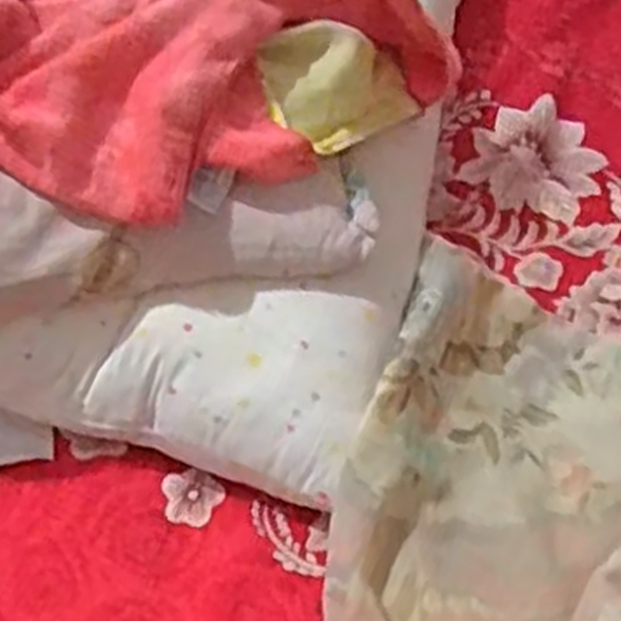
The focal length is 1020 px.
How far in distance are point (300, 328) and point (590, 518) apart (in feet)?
0.737

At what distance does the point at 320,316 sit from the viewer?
656mm

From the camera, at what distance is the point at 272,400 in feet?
2.080

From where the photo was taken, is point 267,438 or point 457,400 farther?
point 457,400

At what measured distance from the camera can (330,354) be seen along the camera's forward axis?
0.648m

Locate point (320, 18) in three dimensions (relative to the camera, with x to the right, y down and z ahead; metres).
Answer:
(0.006, -0.195, 0.676)

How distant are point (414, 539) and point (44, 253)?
28.6 centimetres

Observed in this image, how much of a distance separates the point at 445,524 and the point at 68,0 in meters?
0.400

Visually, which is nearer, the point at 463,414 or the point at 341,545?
the point at 341,545

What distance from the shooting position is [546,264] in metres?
0.800

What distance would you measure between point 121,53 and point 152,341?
7.02 inches

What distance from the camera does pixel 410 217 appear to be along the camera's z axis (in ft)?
2.427

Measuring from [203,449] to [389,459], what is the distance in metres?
0.117

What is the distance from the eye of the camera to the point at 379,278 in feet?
2.264

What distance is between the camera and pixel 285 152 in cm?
62.8

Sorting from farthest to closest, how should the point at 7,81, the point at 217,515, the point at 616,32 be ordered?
the point at 616,32, the point at 217,515, the point at 7,81

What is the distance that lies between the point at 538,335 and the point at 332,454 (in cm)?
20.5

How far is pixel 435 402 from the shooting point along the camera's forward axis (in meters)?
0.678

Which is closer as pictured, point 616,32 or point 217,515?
point 217,515

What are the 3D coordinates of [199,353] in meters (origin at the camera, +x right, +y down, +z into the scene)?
(-0.069, 0.027, 0.635)

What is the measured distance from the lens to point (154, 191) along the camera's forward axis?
59.3 centimetres

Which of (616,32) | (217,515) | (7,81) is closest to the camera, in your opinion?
(7,81)

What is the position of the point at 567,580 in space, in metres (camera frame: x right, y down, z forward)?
(0.160, 0.168, 0.654)
